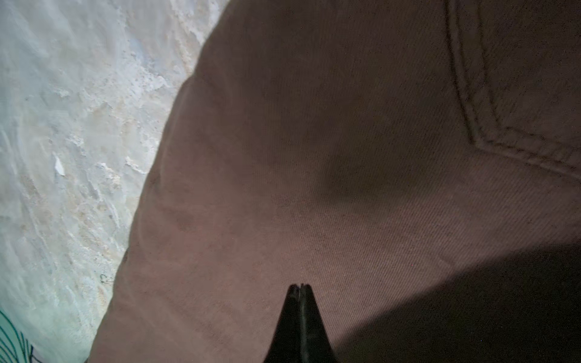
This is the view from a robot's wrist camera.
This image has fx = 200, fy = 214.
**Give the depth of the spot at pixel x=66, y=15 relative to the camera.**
16.1cm

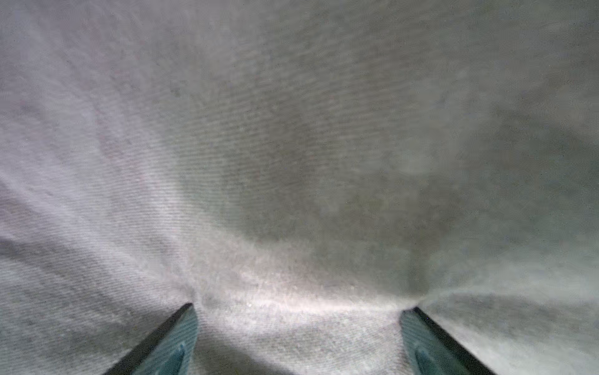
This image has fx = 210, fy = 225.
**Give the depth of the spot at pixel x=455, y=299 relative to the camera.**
9.2cm

